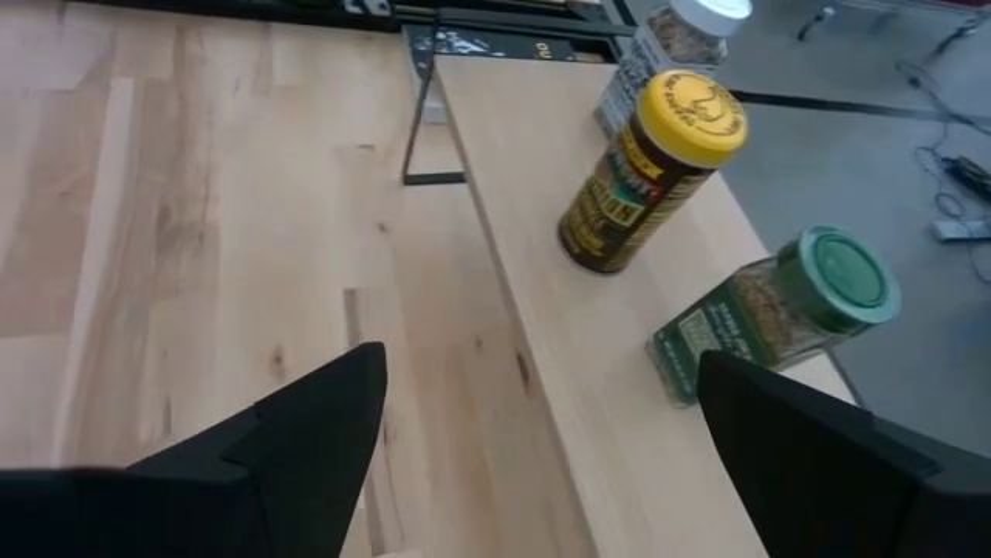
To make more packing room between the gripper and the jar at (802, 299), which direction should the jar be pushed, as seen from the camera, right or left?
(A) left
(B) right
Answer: (B) right
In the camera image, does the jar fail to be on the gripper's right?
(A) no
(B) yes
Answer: (A) no
